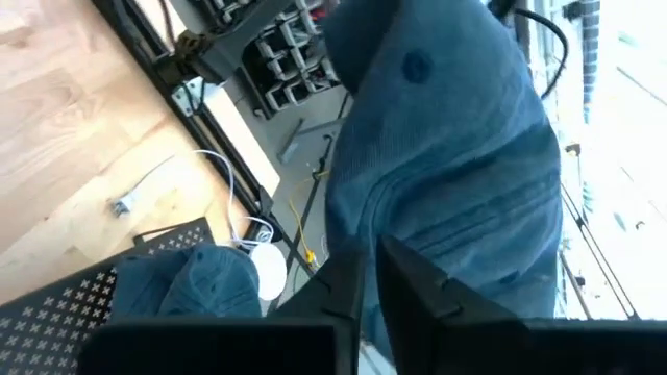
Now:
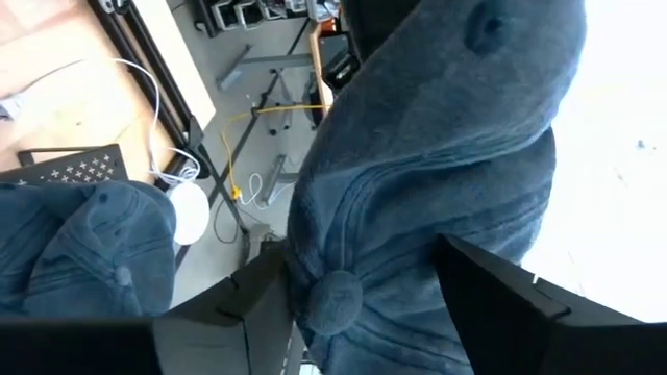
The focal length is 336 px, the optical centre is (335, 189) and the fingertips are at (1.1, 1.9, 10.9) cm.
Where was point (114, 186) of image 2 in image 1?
[206, 247]
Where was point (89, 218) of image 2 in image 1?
[191, 274]
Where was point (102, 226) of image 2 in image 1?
[201, 282]
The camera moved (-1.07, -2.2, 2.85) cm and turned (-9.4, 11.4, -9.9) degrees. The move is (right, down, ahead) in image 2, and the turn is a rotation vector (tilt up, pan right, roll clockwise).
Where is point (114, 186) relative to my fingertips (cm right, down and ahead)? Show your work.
In image 1: (206, 247)
Lens distortion: small
Without the rotation = (206, 247) rotated by (9.4, -11.4, 9.9) degrees = (119, 163)
Parallax in y = 163 - 186 = -23 px
Pixels from centre = 163 - 189 = -26 px
Depth = (focal length * move down - pixels from centre * move ahead) / parallax = (336 * (-2.2) - (-26) * 2.85) / (-23) = (-739.2 - (-74.1)) / (-23) = -665.1 / (-23) = 28.9 cm
Right of the camera ≈ -19.3 cm
Down from the camera ≈ -0.2 cm
From the fingertips = (right, down, depth) - fingertips = (-19.3, -0.2, 28.9) - (1.1, 1.9, 10.9) = (-20.4, -2.1, 18.0) cm
Between the fingers? no
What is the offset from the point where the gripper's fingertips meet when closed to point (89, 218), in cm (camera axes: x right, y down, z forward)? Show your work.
In image 1: (191, 274)
Lens distortion: small
Without the rotation = (191, 274) rotated by (9.4, -11.4, 9.9) degrees = (99, 190)
Parallax in y = 190 - 218 = -28 px
Pixels from centre = 190 - 189 = 1 px
Depth = (focal length * move down - pixels from centre * move ahead) / parallax = (336 * (-2.2) - 1 * 2.85) / (-28) = (-739.2 - 2.85) / (-28) = -742.05 / (-28) = 26.5 cm
Right of the camera ≈ -19.7 cm
Down from the camera ≈ 2.3 cm
From the fingertips = (right, down, depth) - fingertips = (-19.7, 2.3, 26.5) - (1.1, 1.9, 10.9) = (-20.8, 0.4, 15.6) cm
Between the fingers? no
